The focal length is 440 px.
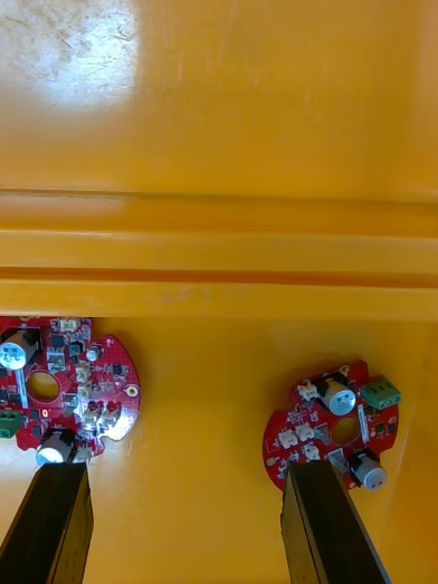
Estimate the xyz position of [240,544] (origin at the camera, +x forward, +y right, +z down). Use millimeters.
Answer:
(307, 14, 171)

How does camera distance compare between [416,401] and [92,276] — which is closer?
[92,276]

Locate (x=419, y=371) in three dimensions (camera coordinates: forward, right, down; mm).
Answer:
(278, 122, 48)

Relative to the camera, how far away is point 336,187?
0.231m

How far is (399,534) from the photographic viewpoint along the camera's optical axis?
308mm

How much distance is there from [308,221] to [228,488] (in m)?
0.186

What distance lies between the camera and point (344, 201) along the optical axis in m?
0.234

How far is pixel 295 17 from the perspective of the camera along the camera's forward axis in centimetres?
19.9

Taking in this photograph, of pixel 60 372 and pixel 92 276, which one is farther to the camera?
pixel 60 372

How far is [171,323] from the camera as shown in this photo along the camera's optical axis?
243mm

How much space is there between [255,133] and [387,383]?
164 mm

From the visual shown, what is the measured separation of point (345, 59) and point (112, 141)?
120 mm

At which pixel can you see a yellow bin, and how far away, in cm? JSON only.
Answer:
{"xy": [202, 570], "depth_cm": 31.1}

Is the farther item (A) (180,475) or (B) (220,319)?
(A) (180,475)

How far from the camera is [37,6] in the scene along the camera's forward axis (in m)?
0.182

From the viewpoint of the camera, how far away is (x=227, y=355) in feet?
0.836

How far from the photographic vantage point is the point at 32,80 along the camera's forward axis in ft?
0.631

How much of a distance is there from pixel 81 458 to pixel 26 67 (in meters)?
0.206
